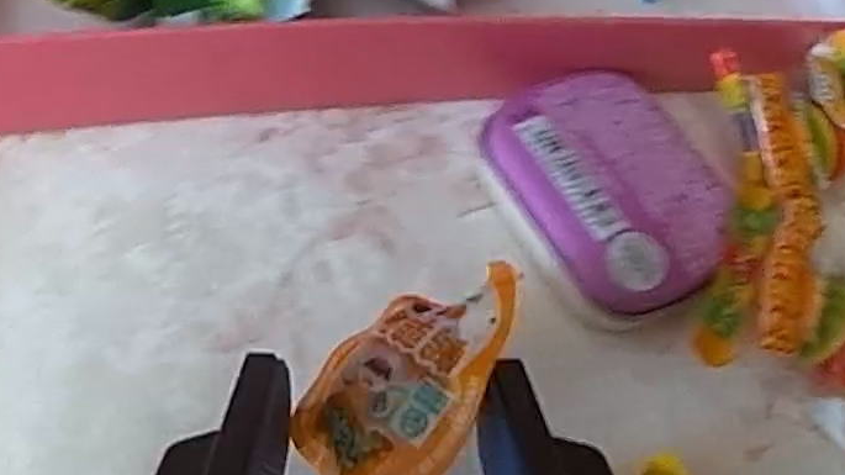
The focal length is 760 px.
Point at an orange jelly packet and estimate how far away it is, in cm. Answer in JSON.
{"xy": [396, 404], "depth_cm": 11.0}
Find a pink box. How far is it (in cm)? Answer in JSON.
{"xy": [408, 83], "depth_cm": 17.6}
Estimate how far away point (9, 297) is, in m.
0.144
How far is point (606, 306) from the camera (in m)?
0.143
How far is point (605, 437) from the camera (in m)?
0.140
